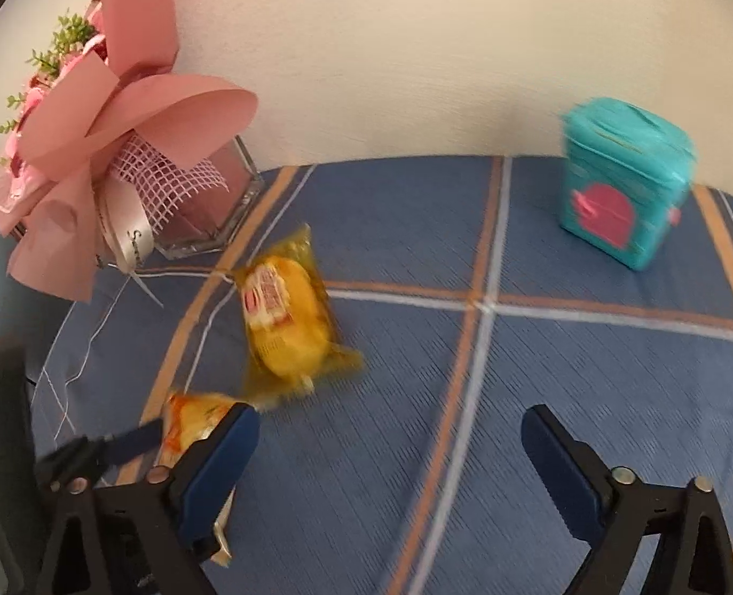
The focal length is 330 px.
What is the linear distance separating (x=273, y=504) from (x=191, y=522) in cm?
11.4

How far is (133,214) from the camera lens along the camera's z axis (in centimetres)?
18.3

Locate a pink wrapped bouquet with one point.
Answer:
(87, 148)

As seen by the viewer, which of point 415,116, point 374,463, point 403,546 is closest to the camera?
point 403,546

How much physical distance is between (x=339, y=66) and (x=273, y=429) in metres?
0.293

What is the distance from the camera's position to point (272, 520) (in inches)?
5.79

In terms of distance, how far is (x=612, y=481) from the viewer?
0.055 metres

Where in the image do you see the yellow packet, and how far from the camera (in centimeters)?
(285,324), 16.2 centimeters

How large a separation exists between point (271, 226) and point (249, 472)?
0.215 m

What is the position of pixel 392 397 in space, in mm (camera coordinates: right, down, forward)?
(13, 53, 168)

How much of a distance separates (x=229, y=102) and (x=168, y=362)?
8.21 inches

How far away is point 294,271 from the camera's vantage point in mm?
185

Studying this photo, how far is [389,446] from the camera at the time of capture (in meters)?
0.154

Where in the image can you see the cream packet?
(194, 420)

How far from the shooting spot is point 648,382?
0.401 ft

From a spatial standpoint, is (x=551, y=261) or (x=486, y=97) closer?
(x=551, y=261)

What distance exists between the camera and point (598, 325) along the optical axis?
151 mm

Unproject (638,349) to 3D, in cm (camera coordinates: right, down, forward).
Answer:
(15.0, 2.8, 13.4)

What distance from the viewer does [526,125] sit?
0.232 m

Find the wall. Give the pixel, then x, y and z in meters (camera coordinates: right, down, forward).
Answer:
[434, 41], at (0.050, -0.205, 0.199)

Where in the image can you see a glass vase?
[210, 212]

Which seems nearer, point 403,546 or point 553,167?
point 403,546
